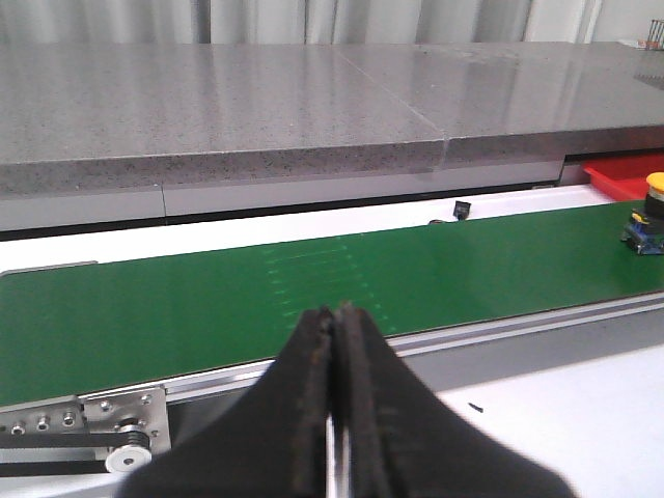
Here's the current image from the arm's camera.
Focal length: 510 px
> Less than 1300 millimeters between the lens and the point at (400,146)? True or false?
true
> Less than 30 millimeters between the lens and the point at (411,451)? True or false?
false
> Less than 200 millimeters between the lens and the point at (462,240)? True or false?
false
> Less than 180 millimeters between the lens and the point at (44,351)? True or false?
false
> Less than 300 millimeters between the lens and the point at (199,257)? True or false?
false
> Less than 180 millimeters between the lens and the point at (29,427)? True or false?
false
